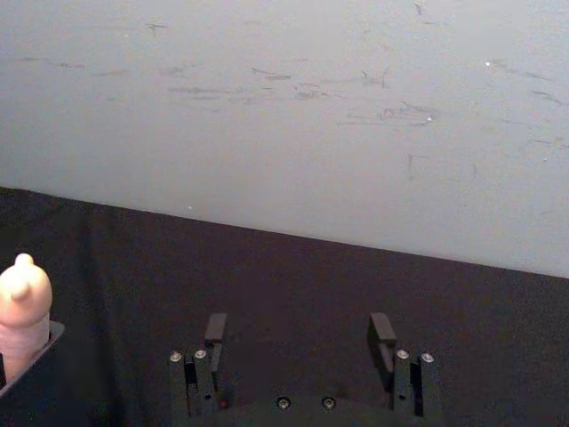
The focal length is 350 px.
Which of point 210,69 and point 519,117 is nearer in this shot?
point 519,117

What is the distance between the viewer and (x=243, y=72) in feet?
1.146

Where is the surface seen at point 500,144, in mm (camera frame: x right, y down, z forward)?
(206, -66, 328)

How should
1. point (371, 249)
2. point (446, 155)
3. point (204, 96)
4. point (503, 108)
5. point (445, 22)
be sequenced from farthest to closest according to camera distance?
point (371, 249), point (204, 96), point (446, 155), point (503, 108), point (445, 22)

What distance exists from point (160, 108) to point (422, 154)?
28.5cm

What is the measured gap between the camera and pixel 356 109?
1.121 feet

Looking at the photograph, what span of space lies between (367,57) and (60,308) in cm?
35.6

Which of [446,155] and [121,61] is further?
[121,61]

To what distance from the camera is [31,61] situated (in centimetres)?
39.9

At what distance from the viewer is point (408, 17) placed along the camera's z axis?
0.295 m

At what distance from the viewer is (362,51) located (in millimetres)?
315

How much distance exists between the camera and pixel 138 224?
42.7 centimetres

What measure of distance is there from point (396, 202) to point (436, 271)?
0.279ft

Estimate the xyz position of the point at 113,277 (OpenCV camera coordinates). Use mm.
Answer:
(-168, 63, 346)

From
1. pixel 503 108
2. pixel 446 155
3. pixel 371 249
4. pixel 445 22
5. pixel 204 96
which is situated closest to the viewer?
pixel 445 22

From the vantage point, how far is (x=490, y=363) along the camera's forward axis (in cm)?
27.5

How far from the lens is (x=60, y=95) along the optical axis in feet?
1.351

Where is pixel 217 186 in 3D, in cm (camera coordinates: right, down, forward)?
(-7.8, -3.3, 42.3)

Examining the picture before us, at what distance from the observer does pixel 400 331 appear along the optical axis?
301 mm

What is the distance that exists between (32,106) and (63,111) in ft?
0.145

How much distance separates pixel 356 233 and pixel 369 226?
17 mm

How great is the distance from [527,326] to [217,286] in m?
0.286

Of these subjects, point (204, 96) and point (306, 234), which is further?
point (306, 234)
